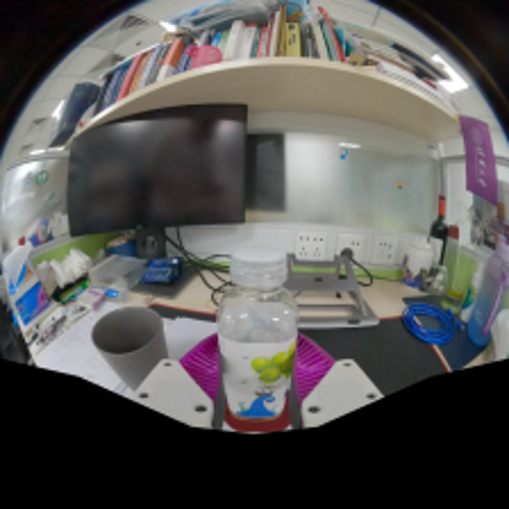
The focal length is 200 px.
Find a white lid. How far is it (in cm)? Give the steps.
Location: (260, 271)
Edges: (230, 269), (287, 269)
Size in the image = 287 − 230 = 57 px
Physical size ≈ 3.1 cm
Depth = focal length × physical size / size in the image = 200 × 3.1 / 57 = 10.9 cm
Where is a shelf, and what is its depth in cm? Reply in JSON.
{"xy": [251, 87], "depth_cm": 30.9}
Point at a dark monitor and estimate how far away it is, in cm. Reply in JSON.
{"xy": [160, 169], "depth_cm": 41.6}
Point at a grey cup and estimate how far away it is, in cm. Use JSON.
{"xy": [130, 344], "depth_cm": 19.1}
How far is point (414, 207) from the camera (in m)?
0.462
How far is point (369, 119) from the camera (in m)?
0.385
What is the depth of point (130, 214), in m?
0.436
